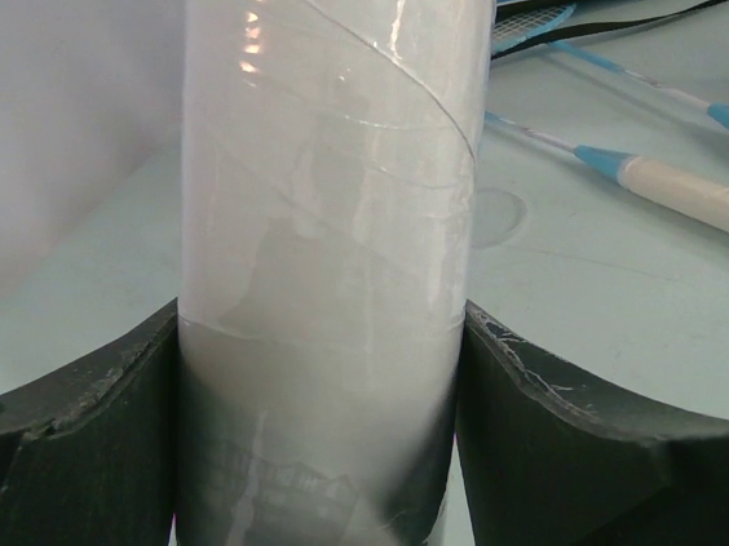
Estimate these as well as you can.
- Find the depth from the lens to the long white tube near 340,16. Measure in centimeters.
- approximately 8.2 cm
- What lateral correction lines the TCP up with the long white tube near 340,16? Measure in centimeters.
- right by 0.3 cm
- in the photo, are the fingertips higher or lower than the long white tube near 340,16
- lower
